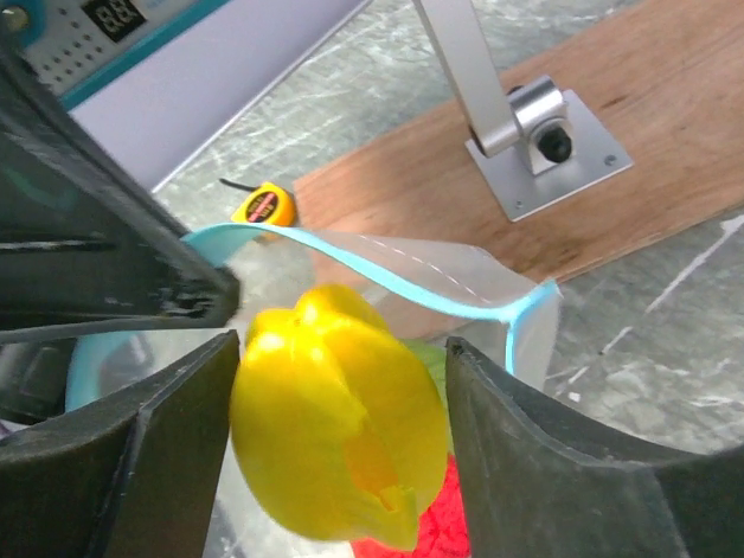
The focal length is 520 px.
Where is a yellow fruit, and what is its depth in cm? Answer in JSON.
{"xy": [338, 411], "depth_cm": 12.0}
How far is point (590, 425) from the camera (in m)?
0.083
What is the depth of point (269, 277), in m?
0.500
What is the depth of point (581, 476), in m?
0.058
